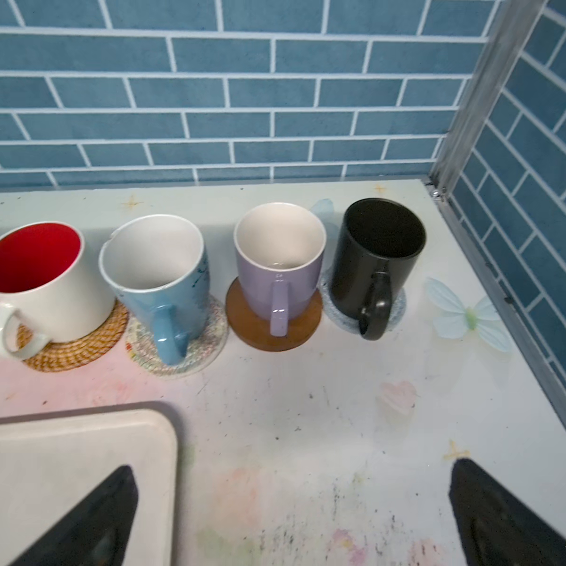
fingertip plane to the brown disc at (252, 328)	0.230 m
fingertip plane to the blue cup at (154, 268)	0.229 m
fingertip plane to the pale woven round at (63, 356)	0.197 m
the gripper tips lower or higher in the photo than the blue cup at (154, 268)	lower
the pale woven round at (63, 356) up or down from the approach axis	down
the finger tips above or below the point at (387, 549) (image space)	above
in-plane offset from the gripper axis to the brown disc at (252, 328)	left 0.039 m, then down 0.099 m
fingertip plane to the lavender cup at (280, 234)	0.275 m
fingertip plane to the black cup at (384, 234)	0.282 m
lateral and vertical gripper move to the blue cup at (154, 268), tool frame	left 0.133 m, then down 0.032 m
